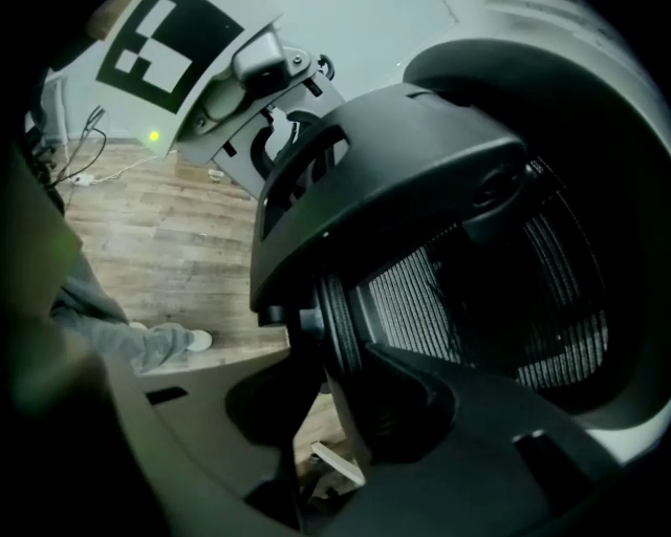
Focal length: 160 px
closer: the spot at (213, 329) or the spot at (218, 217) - the spot at (213, 329)
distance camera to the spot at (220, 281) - 85.7 centimeters
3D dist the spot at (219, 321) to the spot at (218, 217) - 75.8 centimeters
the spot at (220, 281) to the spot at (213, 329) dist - 30.0 centimeters
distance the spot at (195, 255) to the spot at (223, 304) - 37.7 centimeters
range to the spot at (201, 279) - 78.2 centimeters
